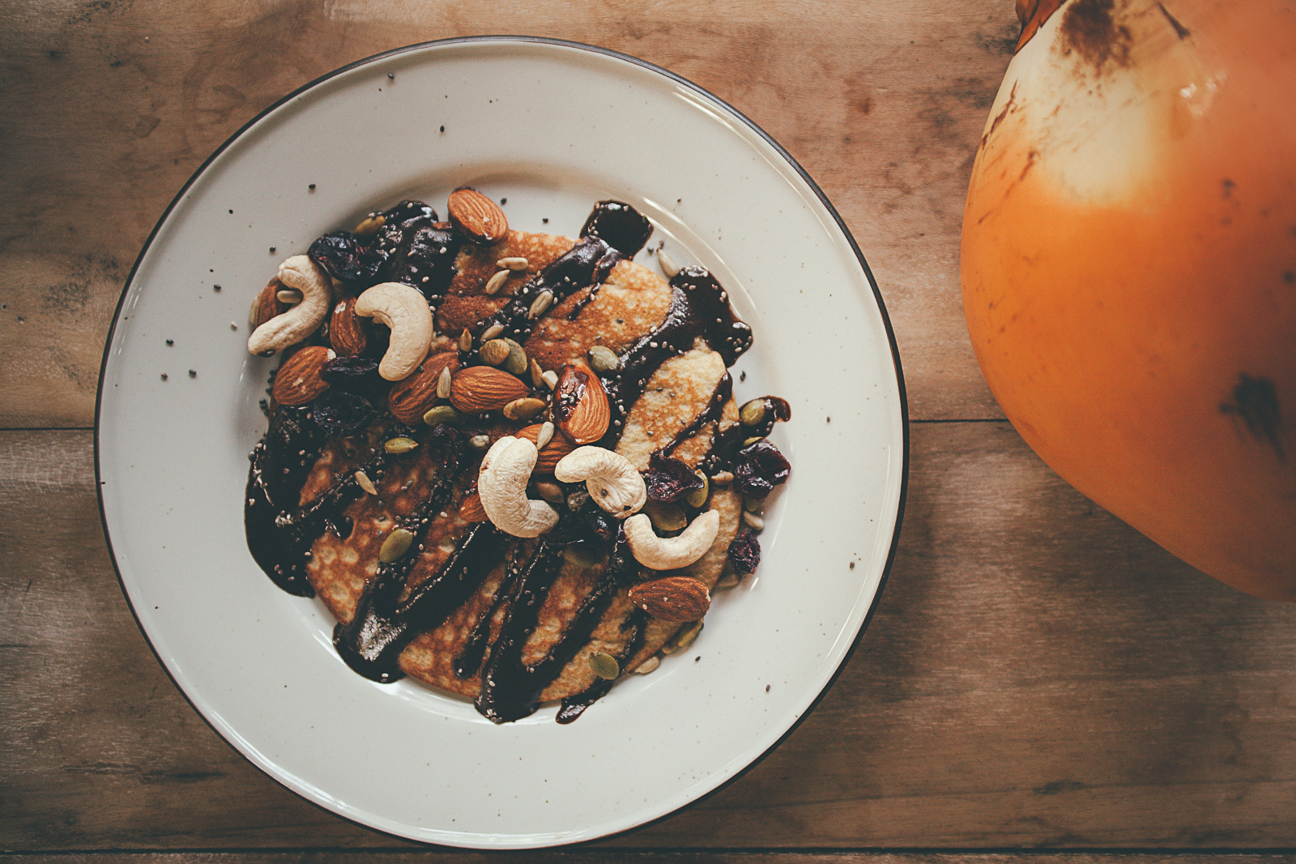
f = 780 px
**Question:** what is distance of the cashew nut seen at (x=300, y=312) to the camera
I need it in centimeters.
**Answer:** 22.3 centimeters

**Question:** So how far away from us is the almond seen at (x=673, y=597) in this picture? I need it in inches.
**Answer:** 8.7 inches

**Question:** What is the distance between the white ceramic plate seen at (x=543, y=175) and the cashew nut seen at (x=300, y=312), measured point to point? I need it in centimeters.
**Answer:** 8.1 centimeters

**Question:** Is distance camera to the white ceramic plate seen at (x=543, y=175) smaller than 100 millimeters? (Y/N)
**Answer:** N

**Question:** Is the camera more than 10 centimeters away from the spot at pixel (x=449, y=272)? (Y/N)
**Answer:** Y

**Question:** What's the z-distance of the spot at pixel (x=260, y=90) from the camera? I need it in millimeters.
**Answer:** 240 millimeters

